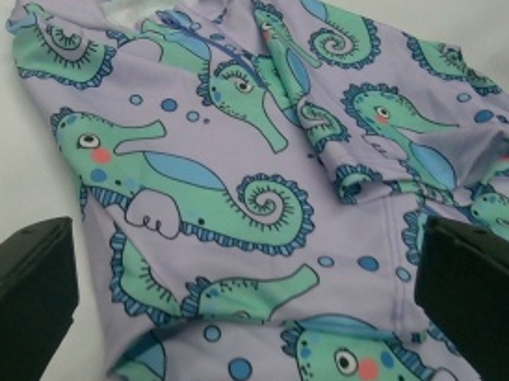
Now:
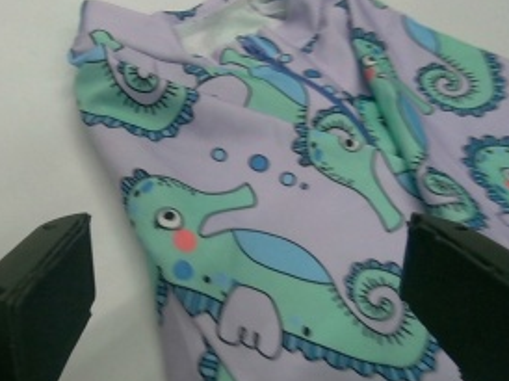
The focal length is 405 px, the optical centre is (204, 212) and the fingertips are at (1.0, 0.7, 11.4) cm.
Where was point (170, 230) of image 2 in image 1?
[89, 149]
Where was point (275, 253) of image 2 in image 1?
[179, 169]
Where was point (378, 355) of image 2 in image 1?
[259, 238]
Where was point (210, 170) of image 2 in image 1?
[128, 110]
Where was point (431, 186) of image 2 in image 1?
[306, 114]
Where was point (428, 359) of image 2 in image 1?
[299, 240]
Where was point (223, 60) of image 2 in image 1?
[143, 29]
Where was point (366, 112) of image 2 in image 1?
[261, 65]
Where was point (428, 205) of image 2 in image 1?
[304, 129]
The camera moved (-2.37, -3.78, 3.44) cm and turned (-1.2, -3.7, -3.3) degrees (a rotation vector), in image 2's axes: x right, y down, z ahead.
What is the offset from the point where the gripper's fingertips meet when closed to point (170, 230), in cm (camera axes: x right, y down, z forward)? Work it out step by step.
Match in image 1: (89, 149)
Lens distortion: small
Corrected for the turn = (89, 149) rotated by (1.2, 3.7, 3.3) degrees = (120, 136)
Disparity in y = 136 − 230 = -94 px
Pixels from centre = 136 − 212 = -76 px
Depth = (focal length × move down − pixels from centre × move ahead) ÷ disparity = (405 × (-3.78) − (-76) × 3.44) ÷ (-94) = (-1530.9 − (-261.44)) ÷ (-94) = -1269.46 ÷ (-94) = 13.5 cm
Right of the camera = (x − centre x) × depth ÷ focal length = (170 − 204) × 13.5 ÷ 405 = -1.1 cm
Down from the camera = (y − centre y) × depth ÷ focal length = (230 − 212) × 13.5 ÷ 405 = 0.6 cm
Offset = (right, down, depth) − fingertips = (-1.1, 0.6, 13.5) − (1.0, 0.7, 11.4) = (-2.1, -0.1, 2.1) cm
Is that point where the fingertips would close? no
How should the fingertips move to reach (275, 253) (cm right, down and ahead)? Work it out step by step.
Match in image 1: (179, 169)
Lens distortion: small
Corrected for the turn = (179, 169) rotated by (1.2, 3.7, 3.3) degrees = (208, 160)
Disparity in y = 160 − 253 = -93 px
Pixels from centre = 160 − 212 = -52 px
Depth = (focal length × move down − pixels from centre × move ahead) ÷ disparity = (405 × (-3.78) − (-52) × 3.44) ÷ (-93) = (-1530.9 − (-178.88)) ÷ (-93) = -1352.02 ÷ (-93) = 14.5 cm
Right of the camera = (x − centre x) × depth ÷ focal length = (275 − 204) × 14.5 ÷ 405 = 2.5 cm
Down from the camera = (y − centre y) × depth ÷ focal length = (253 − 212) × 14.5 ÷ 405 = 1.5 cm
Offset = (right, down, depth) − fingertips = (2.5, 1.5, 14.5) − (1.0, 0.7, 11.4) = (1.5, 0.8, 3.1) cm
Is that point where the fingertips would close? no
